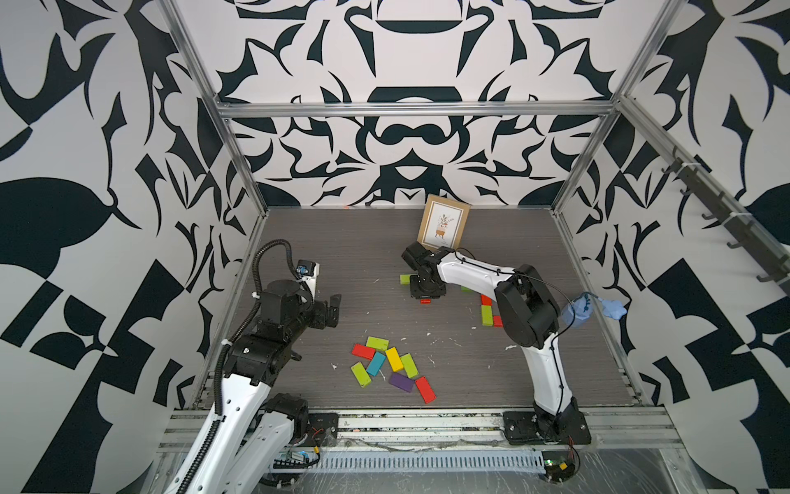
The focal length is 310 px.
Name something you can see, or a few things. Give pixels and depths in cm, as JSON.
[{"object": "lime block", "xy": [383, 344], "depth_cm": 88.0}, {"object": "teal block", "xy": [377, 361], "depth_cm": 85.3}, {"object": "lime block", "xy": [359, 371], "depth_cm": 83.6}, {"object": "red block", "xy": [426, 392], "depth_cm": 80.8}, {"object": "purple block", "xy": [397, 380], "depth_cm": 83.1}]
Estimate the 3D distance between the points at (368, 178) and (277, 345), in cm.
77.8
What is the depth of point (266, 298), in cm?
52.7
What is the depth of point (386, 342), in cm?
88.2
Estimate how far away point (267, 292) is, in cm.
53.1
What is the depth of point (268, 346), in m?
0.508
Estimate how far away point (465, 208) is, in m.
1.008
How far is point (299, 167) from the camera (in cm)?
112.2
